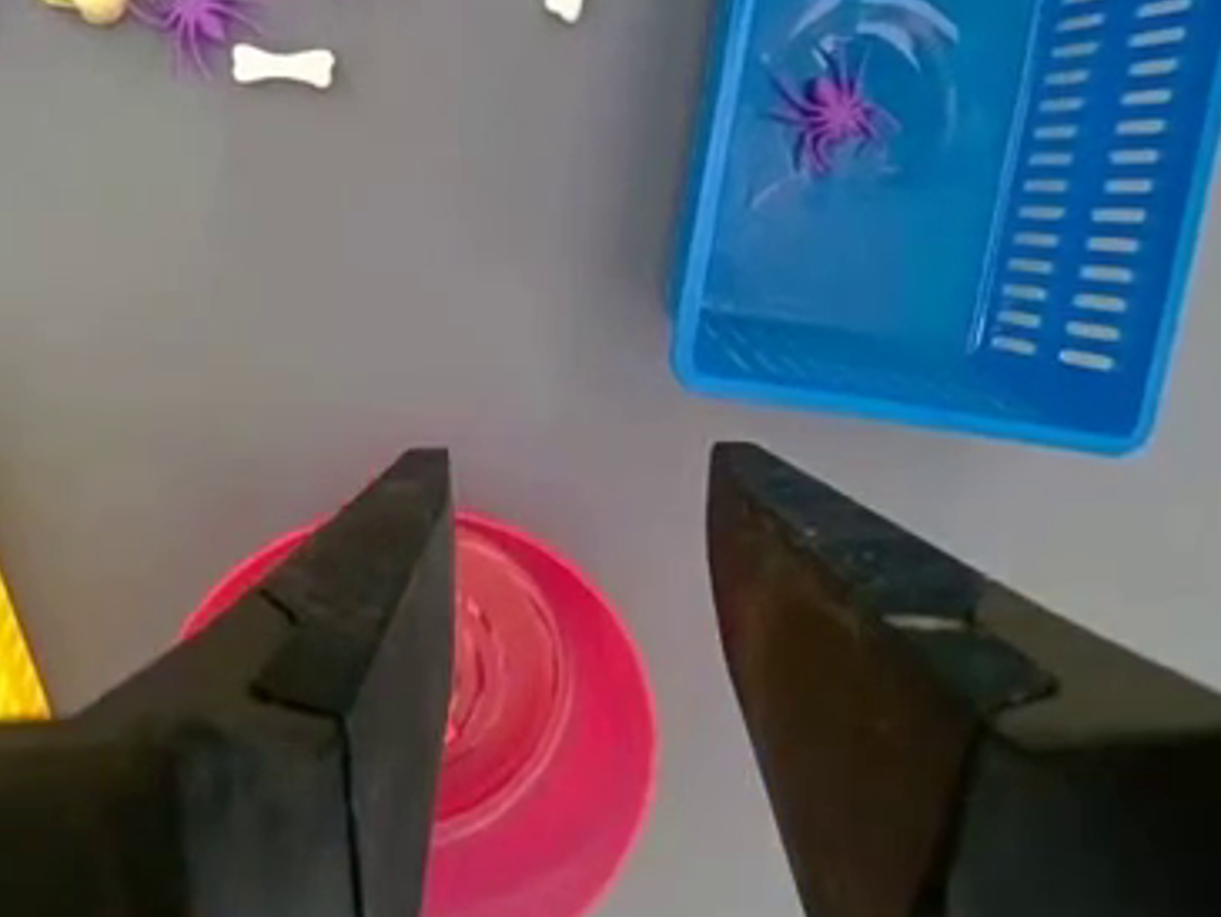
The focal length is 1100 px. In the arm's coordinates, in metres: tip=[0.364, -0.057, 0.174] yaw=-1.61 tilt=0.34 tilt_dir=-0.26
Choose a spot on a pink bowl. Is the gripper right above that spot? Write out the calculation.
Pink bowl: at (556, 768)
Going straight down, the gripper lands at: (460, 380)
Gap right in the image ~ 0.025 m
Gap up in the image ~ -0.103 m
Image right, in the arm's axes = (cos(yaw), sin(yaw)) = (cos(-1.61), sin(-1.61)) = (-0.039, -0.999)
Image up, in the arm's axes = (-sin(yaw), cos(yaw)) = (0.999, -0.039)
Move = gap right * image right + gap up * image up = 0.025 * (-0.039, -0.999) + (-0.103) * (0.999, -0.039) = (-0.104, -0.021) m
Goal = tip + move = (0.364, -0.057) + (-0.104, -0.021) = (0.260, -0.078) m
Length of the move = sqrt((-0.104)**2 + (-0.021)**2) = 0.106 m
Lined up (within 0.02 m)? 0.106 >= 0.02, so no
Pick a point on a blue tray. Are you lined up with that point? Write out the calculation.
Blue tray: at (1145, 98)
Going straight down, the gripper lands at: (460, 380)
Gap right in the image ~ 0.158 m
Gap up in the image ~ 0.068 m
Image right, in the arm's axes = (cos(yaw), sin(yaw)) = (cos(-1.61), sin(-1.61)) = (-0.039, -0.999)
Image up, in the arm's axes = (-sin(yaw), cos(yaw)) = (0.999, -0.039)
Move = gap right * image right + gap up * image up = 0.158 * (-0.039, -0.999) + 0.068 * (0.999, -0.039) = (0.062, -0.160) m
Goal = tip + move = (0.364, -0.057) + (0.062, -0.160) = (0.426, -0.217) m
Length of the move = sqrt(0.062**2 + (-0.160)**2) = 0.172 m
Lined up (within 0.02 m)? 0.172 >= 0.02, so no
